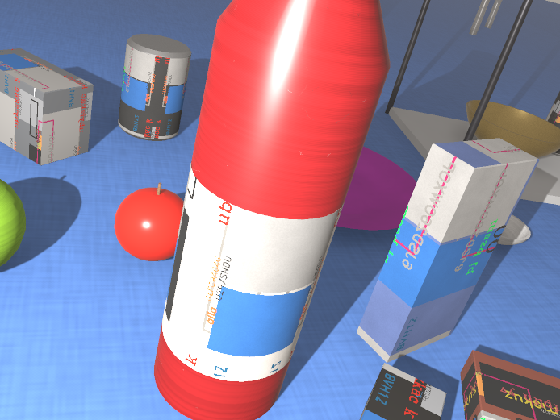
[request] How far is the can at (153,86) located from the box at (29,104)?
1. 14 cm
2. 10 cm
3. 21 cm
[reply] 1
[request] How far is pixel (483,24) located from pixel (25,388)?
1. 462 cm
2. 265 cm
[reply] 2
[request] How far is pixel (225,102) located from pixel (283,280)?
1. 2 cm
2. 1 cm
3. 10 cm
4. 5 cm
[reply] 3
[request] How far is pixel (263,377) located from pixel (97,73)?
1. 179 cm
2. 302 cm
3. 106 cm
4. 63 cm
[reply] 4
